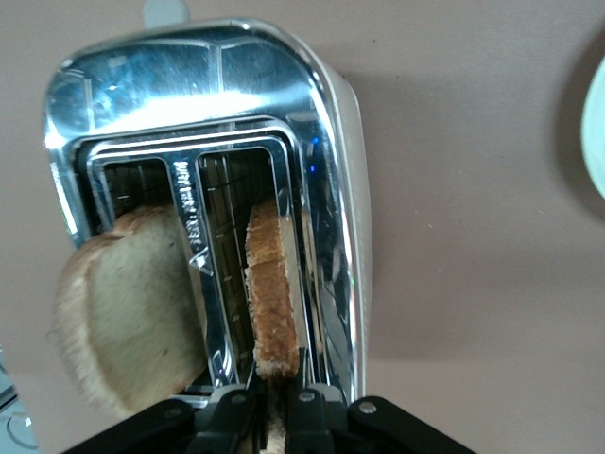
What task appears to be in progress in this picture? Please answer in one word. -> Toasting
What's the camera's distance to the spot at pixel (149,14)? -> Approx. 0.208 m.
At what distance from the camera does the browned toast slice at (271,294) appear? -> Approx. 0.137 m.
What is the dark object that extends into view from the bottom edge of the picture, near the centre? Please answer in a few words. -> A black gripper
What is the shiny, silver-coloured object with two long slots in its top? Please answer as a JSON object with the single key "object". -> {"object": "toaster"}
